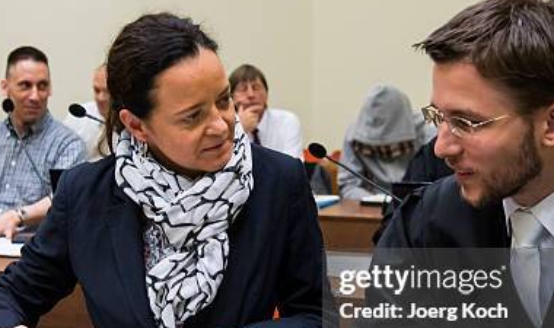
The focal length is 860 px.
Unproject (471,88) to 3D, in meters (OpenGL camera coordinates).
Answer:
(0.27, 0.11, -1.22)

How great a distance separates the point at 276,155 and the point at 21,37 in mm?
4812

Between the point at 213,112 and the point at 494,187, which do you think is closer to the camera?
the point at 494,187

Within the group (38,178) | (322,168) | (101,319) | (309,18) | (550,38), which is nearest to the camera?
(550,38)

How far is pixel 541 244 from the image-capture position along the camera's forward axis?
1.27m

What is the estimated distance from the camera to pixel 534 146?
4.01 ft

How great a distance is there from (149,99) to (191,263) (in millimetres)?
313

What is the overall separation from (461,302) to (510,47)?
405 millimetres

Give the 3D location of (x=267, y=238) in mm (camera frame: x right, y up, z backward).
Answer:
(-18, -140, -1608)

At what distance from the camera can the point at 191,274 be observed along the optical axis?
154cm

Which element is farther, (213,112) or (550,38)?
(213,112)

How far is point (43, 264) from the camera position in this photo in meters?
1.70

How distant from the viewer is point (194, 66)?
157 cm

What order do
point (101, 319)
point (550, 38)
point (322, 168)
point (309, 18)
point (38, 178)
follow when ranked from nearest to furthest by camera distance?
point (550, 38)
point (101, 319)
point (38, 178)
point (322, 168)
point (309, 18)

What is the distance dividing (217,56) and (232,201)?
0.28 m

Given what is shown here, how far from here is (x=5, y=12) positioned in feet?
20.0

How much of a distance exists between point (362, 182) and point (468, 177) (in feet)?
10.6

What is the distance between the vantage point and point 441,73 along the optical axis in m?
1.26

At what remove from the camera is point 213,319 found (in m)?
1.57

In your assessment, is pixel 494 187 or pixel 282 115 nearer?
pixel 494 187

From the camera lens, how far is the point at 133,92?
1.60m

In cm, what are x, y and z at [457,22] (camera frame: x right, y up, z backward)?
(26, 20, -126)

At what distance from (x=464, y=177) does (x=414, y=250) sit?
19 centimetres
